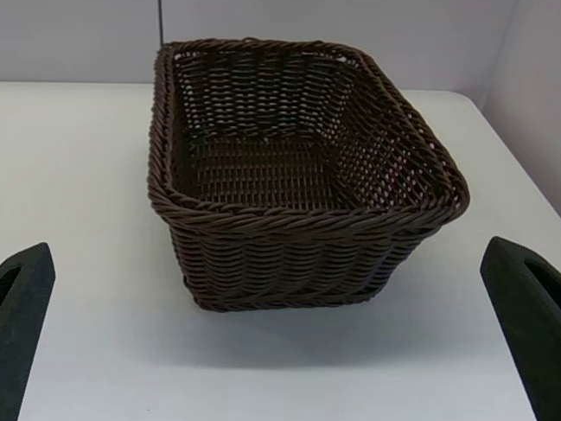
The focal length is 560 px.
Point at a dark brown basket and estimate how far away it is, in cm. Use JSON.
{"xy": [296, 170], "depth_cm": 53.5}
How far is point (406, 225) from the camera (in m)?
0.317
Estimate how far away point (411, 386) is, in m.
0.339
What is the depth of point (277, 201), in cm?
49.3
